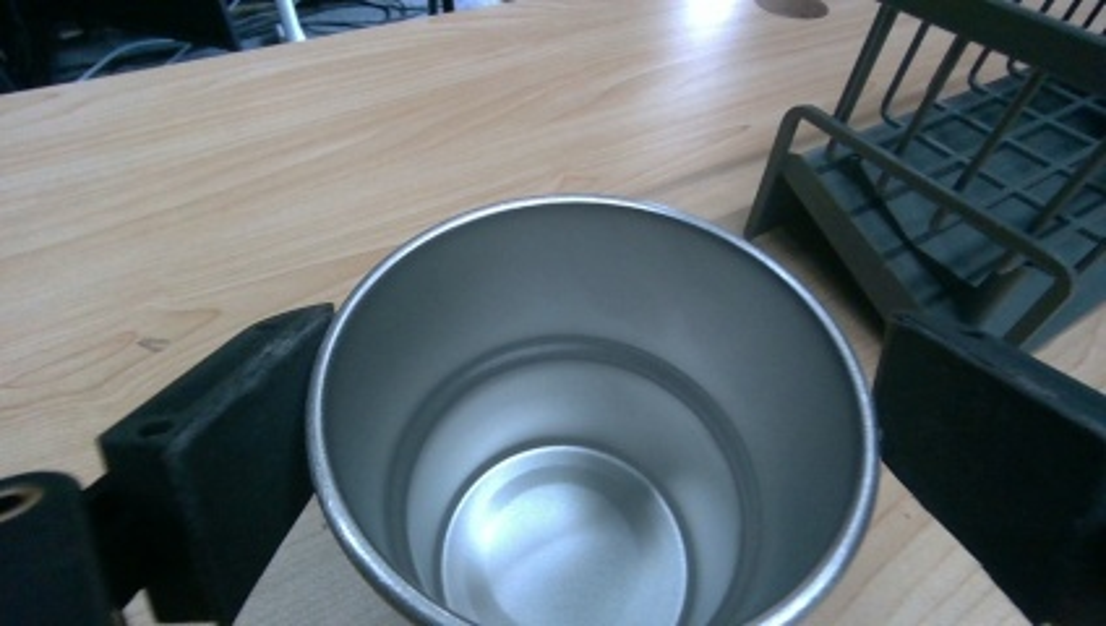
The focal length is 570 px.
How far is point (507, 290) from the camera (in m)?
0.114
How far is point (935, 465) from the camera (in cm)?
7.6
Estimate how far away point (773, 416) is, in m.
0.090
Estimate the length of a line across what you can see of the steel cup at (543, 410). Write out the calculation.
Physical size ≈ 7.1 cm
Edges: (309, 410), (872, 410)
Size in pixels = 872 - 309 = 563 px
